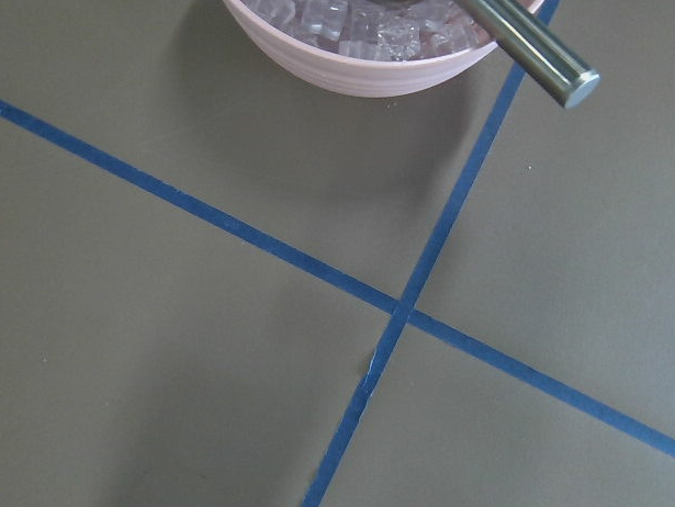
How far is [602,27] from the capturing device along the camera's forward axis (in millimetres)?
355

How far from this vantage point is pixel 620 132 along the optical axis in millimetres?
342

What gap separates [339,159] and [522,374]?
17.7 cm

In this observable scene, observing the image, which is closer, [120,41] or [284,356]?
[284,356]

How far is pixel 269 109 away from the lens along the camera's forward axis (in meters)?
0.333

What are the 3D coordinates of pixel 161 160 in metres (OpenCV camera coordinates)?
(-0.112, -0.059, 0.323)

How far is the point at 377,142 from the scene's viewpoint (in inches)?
13.10

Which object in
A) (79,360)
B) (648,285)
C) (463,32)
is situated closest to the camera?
(463,32)

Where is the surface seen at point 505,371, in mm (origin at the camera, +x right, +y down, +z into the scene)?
(103, 73, 312)

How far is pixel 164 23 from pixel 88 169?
11.0 centimetres

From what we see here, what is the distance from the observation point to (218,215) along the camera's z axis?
0.320 metres

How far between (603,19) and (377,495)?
13.91 inches

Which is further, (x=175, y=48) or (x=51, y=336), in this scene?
(x=175, y=48)

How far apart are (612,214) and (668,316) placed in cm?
7.4

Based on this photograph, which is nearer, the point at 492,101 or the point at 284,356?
the point at 284,356

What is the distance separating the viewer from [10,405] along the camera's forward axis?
0.967 feet

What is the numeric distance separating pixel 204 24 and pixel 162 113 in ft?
0.224

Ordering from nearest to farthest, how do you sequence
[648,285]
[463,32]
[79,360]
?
1. [463,32]
2. [79,360]
3. [648,285]

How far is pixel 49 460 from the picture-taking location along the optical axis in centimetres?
29.1

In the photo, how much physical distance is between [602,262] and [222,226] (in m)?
0.244

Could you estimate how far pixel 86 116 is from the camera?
1.068ft

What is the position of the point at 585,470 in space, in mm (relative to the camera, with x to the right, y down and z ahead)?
(150, 131, 305)

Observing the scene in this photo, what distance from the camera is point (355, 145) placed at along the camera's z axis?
0.332 m
